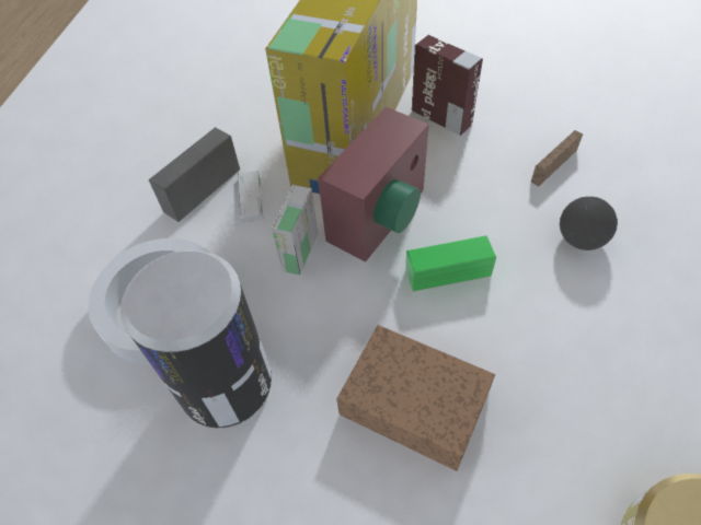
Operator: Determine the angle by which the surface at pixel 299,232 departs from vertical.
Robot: 0°
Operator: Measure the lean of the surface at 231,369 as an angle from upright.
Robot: 0°
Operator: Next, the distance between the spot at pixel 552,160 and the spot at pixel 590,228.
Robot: 88 mm
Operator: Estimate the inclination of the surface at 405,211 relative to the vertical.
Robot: 1°
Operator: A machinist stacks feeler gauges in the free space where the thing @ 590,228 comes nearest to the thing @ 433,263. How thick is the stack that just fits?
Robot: 61 mm
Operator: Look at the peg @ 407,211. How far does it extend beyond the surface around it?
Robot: 19 mm
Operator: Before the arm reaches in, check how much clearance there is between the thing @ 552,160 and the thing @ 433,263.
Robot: 93 mm
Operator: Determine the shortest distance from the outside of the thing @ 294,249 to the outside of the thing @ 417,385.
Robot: 87 mm
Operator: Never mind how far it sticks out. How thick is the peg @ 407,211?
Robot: 37 mm
